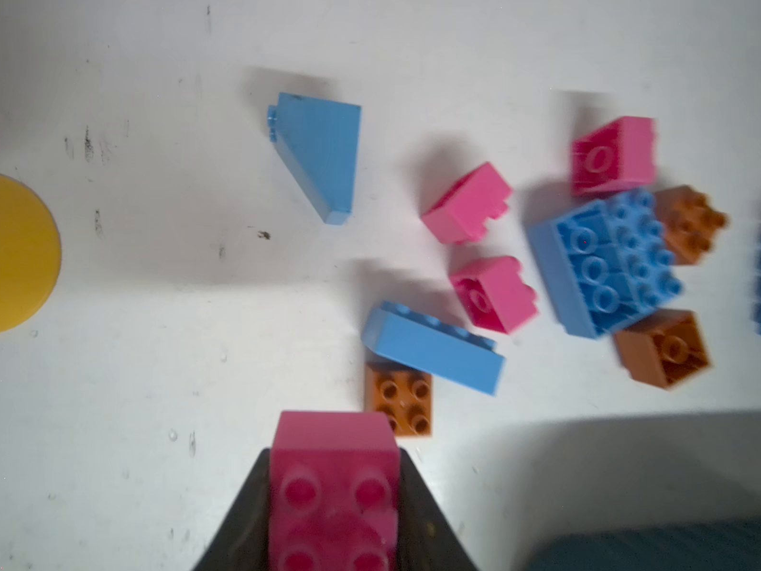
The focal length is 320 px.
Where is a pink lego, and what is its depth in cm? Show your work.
Pixel: (335, 455)
Edges: (270, 492), (397, 493)
Apparent size = √((397 - 270)² + (493 - 492)²) = 127 px
Actual size ≈ 3.0 cm
Depth = focal length × actual size / apparent size = 320 × 3.0 / 127 = 7.6 cm
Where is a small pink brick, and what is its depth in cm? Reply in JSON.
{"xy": [497, 300], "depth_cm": 15.7}
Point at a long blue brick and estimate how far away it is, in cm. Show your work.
Pixel: (405, 335)
Edges: (425, 371), (443, 323)
Apparent size = √((443 - 425)² + (371 - 323)²) = 51 px
Actual size ≈ 2.4 cm
Depth = focal length × actual size / apparent size = 320 × 2.4 / 51 = 15.1 cm
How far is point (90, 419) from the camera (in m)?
0.164
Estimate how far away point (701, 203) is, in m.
0.181
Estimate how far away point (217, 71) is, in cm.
17.3
